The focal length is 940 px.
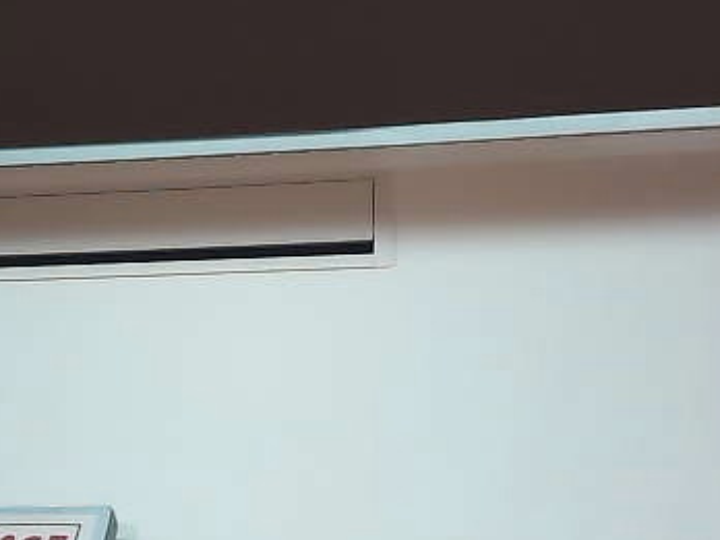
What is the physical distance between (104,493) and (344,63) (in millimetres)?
355

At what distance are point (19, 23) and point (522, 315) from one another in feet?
1.303

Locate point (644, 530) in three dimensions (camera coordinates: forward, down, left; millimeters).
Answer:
(435, 118, -127)

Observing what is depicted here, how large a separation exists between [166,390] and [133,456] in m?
0.051

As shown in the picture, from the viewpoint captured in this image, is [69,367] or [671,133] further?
[671,133]

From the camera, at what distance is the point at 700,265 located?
593 mm

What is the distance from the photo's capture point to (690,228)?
2.053 feet

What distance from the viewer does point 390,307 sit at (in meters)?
0.573

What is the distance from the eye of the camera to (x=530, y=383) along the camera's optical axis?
51.5 cm

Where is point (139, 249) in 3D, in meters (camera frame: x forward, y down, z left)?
(0.636, -0.015, 0.151)

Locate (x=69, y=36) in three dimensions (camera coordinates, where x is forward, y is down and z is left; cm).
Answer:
(65.6, -16.5, 20.5)

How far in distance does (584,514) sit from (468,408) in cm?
8.4

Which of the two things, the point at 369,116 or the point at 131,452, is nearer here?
the point at 131,452

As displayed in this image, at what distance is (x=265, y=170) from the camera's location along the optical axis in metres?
0.713

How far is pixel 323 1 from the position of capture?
0.643 meters

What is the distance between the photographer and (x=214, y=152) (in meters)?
0.741

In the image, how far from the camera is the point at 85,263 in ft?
2.051

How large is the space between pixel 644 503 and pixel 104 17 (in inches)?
18.25

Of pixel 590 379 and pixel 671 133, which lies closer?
pixel 590 379

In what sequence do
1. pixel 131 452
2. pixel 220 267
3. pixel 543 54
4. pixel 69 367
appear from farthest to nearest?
1. pixel 543 54
2. pixel 220 267
3. pixel 69 367
4. pixel 131 452

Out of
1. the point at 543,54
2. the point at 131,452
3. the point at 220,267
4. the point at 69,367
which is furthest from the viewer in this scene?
the point at 543,54

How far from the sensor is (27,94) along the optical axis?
0.687 m

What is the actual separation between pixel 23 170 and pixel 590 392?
1.547 feet
